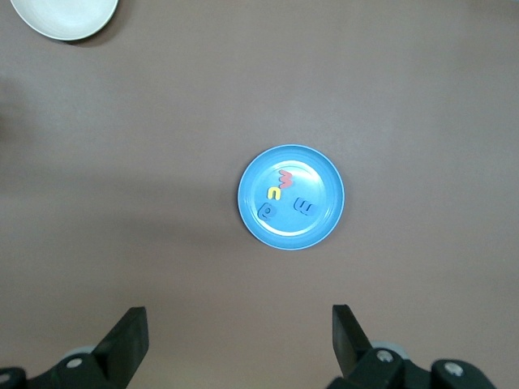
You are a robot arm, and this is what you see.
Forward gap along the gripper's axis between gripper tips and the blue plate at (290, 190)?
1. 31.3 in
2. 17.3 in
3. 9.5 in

2

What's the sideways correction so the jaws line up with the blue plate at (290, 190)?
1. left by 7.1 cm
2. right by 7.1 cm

2

